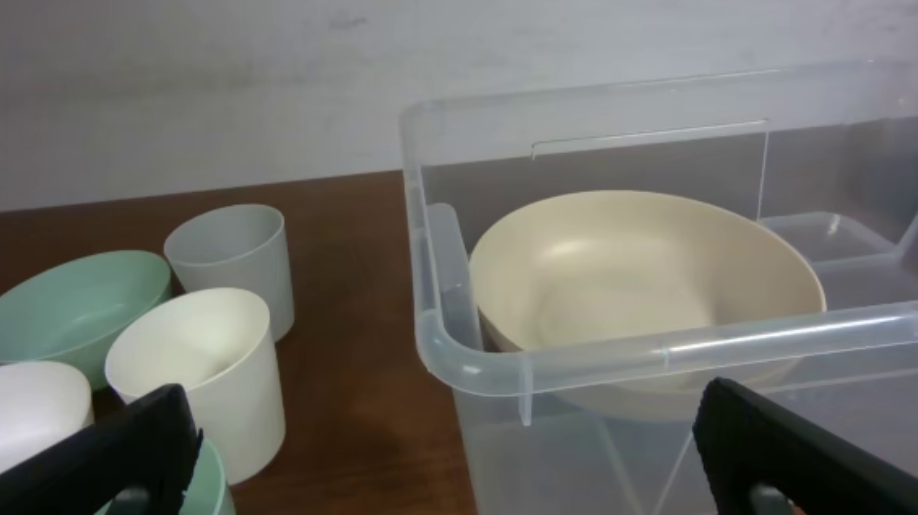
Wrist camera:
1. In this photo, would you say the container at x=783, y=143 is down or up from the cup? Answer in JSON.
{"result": "up"}
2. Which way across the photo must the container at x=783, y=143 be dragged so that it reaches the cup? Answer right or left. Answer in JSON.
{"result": "left"}
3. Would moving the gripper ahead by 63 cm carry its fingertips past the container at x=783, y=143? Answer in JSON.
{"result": true}
